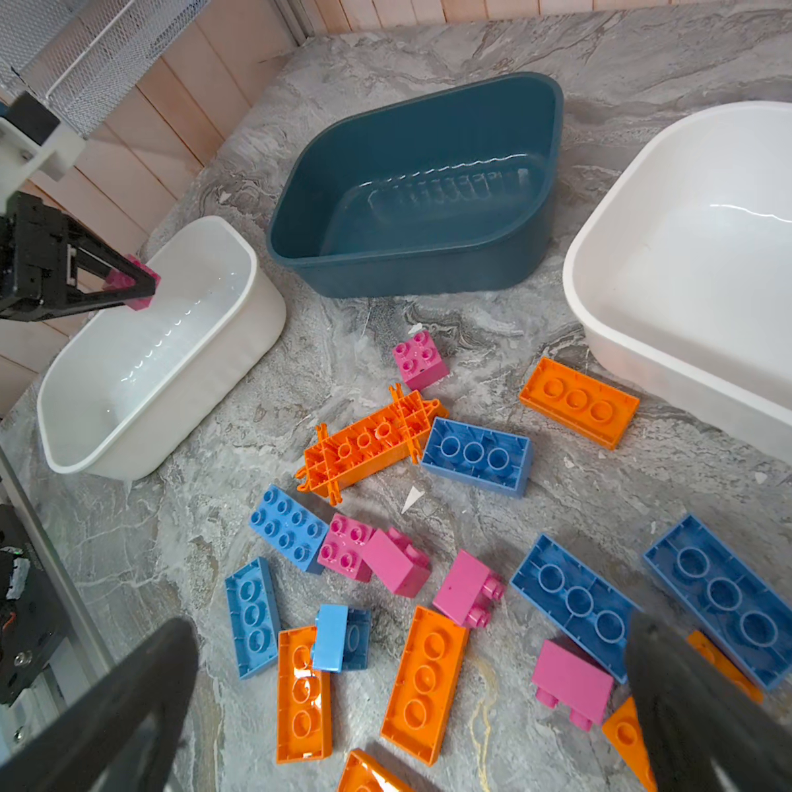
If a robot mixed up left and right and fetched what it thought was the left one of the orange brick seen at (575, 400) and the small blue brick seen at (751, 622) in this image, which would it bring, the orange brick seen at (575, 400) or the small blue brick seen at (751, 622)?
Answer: the small blue brick
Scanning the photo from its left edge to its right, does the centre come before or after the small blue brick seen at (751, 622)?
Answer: before
